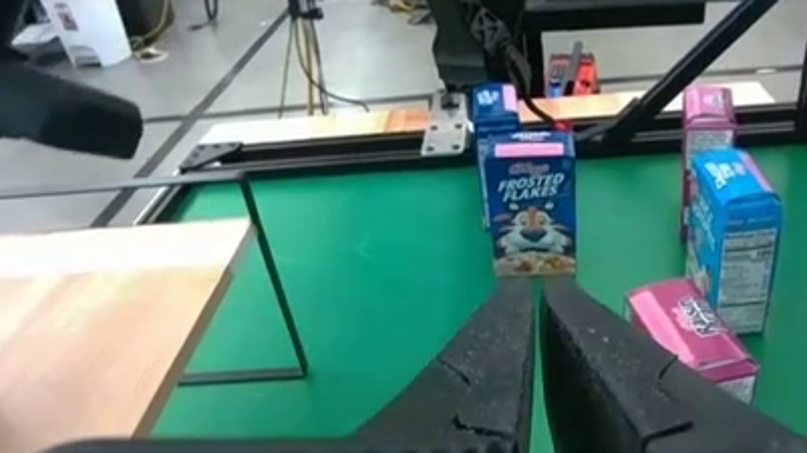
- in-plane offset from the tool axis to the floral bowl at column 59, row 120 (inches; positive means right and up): No floral bowl in this image.
